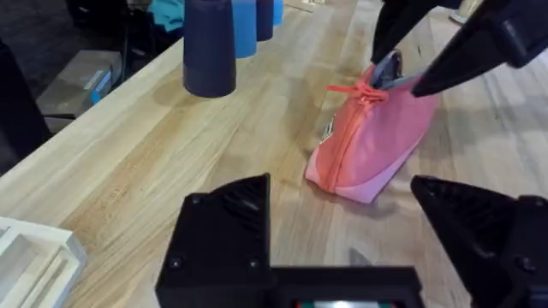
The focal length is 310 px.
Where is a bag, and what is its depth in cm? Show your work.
Position in the image: (375, 131)
Edge pixels: (350, 199), (386, 84)
Size in pixels = sqrt((386 - 350)^2 + (199 - 84)^2) = 121 px
Actual size ≈ 11.9 cm
Depth = focal length * actual size / size in pixels = 310 * 11.9 / 121 = 30.5 cm
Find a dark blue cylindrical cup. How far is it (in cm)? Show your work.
Position in the image: (208, 58)
Edge pixels: (184, 48), (234, 48)
Size in pixels = 234 - 184 = 50 px
Actual size ≈ 6.3 cm
Depth = focal length * actual size / size in pixels = 310 * 6.3 / 50 = 39.1 cm
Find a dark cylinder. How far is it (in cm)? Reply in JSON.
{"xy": [263, 16], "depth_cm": 54.7}
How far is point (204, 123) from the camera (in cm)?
39.1
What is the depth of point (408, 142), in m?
0.346
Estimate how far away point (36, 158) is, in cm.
32.1
